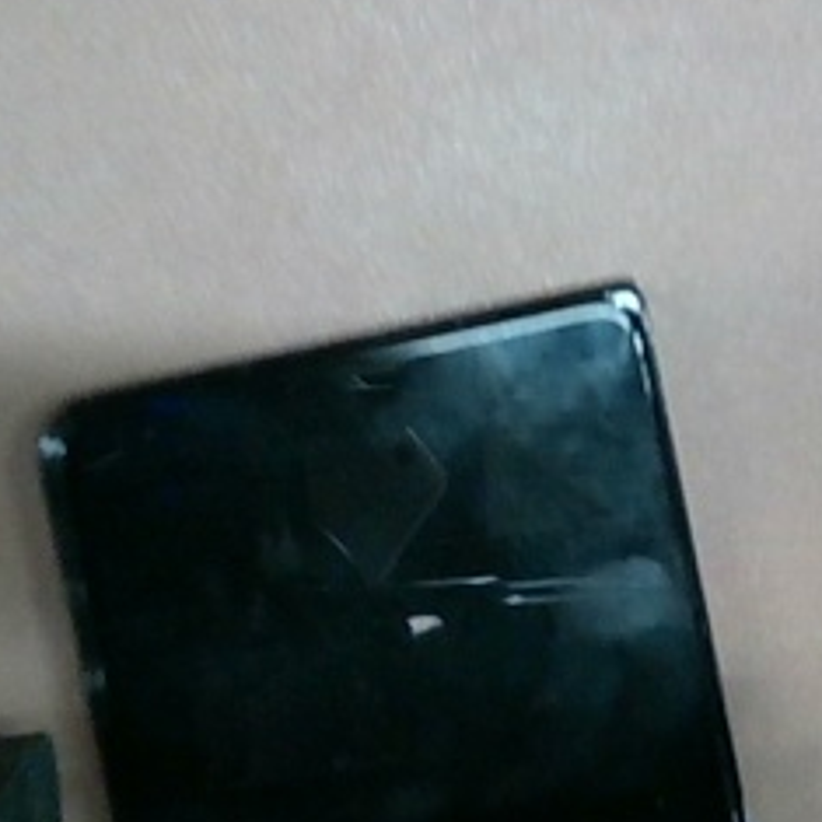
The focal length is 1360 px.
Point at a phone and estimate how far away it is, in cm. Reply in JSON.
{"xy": [383, 575], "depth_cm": 16.3}
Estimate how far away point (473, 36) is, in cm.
17.1
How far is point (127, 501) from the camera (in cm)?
15.6
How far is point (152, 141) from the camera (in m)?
0.161
